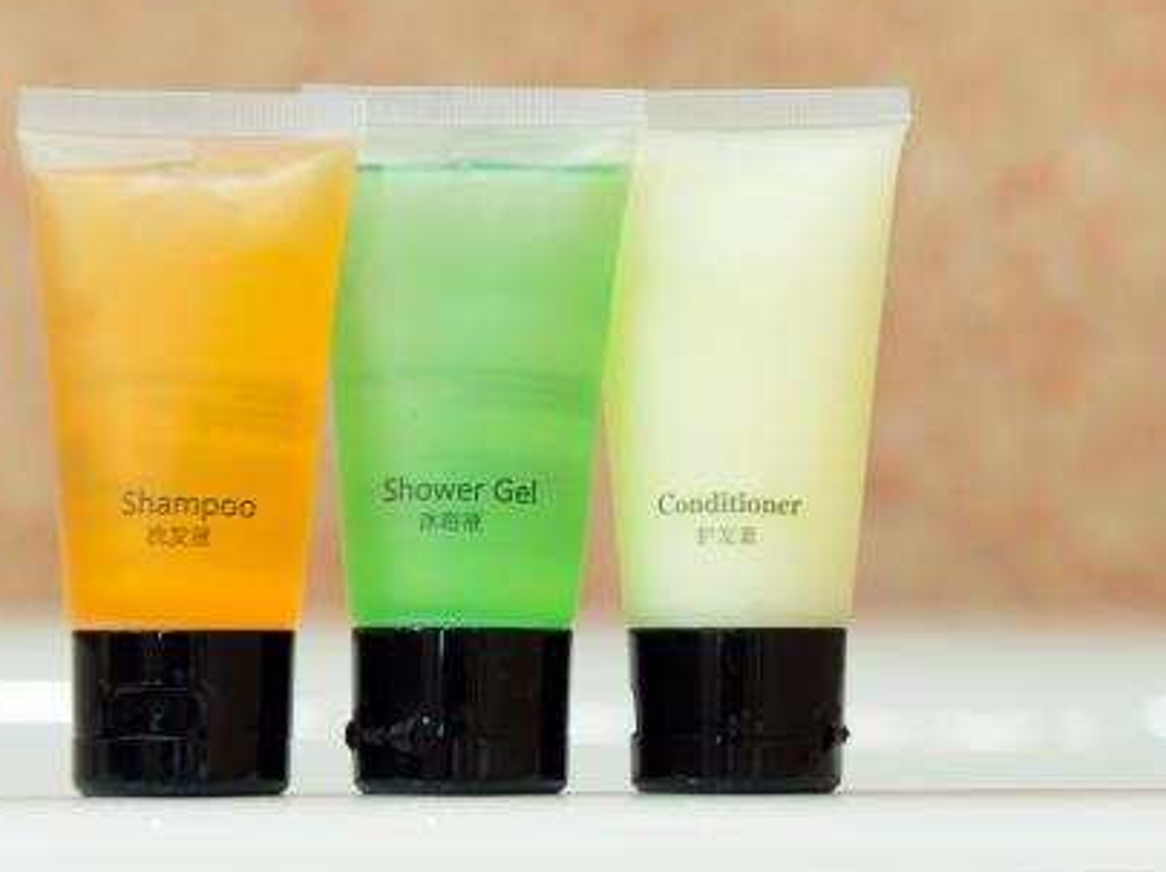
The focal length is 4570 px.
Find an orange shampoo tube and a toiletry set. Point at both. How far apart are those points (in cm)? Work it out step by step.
Orange shampoo tube: pixel (182, 412), depth ≈ 60.5 cm
Toiletry set: pixel (459, 415), depth ≈ 61.0 cm
Offset across the image ≈ 3.6 cm
Depth offset = 61.0 - 60.5 = 0.5 cm
Straight-line distance = sqrt(offset across the image^2 + depth offset^2) = sqrt(3.6^2 + 0.5^2) = 3.6 cm
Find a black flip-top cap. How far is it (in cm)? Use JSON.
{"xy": [182, 712], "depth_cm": 60.4}
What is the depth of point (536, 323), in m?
0.614
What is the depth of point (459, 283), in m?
0.614
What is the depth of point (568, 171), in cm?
61.9
